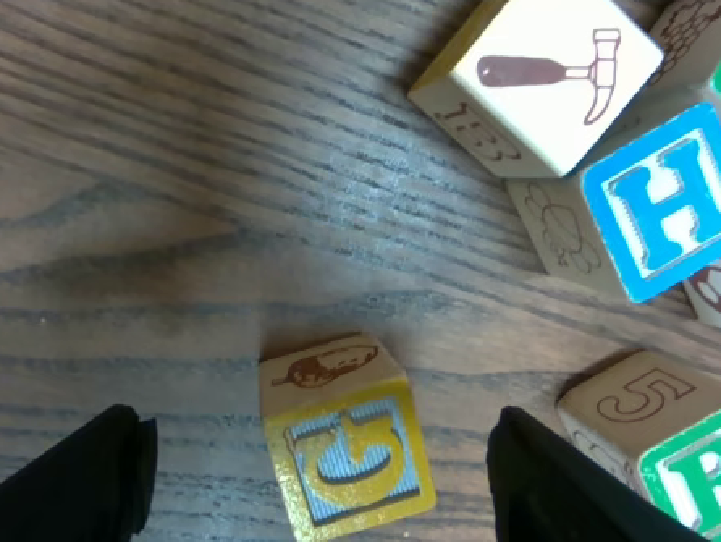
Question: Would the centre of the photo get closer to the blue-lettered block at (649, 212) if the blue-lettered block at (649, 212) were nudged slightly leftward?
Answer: Yes

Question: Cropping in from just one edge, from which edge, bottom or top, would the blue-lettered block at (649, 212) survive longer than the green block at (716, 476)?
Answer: Bottom

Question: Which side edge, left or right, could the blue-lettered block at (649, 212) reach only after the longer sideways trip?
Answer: Left

